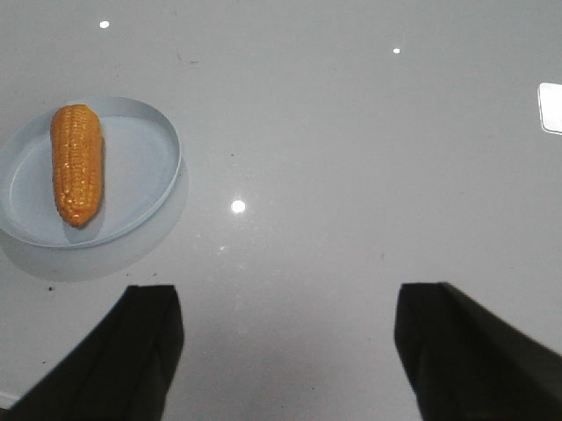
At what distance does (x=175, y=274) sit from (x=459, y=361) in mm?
322

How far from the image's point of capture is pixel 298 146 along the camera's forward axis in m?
0.453

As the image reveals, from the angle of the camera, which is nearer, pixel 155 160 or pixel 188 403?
pixel 188 403

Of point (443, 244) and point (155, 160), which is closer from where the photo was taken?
point (443, 244)

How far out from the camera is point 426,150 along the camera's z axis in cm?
44.5

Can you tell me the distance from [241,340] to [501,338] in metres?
0.286

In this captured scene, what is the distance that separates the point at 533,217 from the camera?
398 millimetres

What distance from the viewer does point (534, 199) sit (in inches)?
16.11

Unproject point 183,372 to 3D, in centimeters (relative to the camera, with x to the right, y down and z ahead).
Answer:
(-7.3, 13.2, 33.3)

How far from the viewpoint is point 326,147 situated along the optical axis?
17.74 inches

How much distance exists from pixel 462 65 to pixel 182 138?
33.7 cm

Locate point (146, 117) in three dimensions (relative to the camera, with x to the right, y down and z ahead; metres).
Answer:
(-0.144, -0.090, 0.474)

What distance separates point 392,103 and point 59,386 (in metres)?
0.461

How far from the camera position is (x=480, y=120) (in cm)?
46.5

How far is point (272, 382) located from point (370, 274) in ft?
0.392

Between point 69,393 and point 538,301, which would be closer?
point 69,393

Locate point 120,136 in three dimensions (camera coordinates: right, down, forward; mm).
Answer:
(-169, -69, 465)

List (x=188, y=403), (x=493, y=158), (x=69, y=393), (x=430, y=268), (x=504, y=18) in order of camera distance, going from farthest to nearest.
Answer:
1. (x=504, y=18)
2. (x=493, y=158)
3. (x=430, y=268)
4. (x=188, y=403)
5. (x=69, y=393)

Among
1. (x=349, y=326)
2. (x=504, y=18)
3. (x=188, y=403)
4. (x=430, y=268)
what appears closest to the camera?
(x=188, y=403)

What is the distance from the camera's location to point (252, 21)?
1.879 feet

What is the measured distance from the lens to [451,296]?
3.93 inches

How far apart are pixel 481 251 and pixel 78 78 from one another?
1.568 ft

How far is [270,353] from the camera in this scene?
1.114 ft
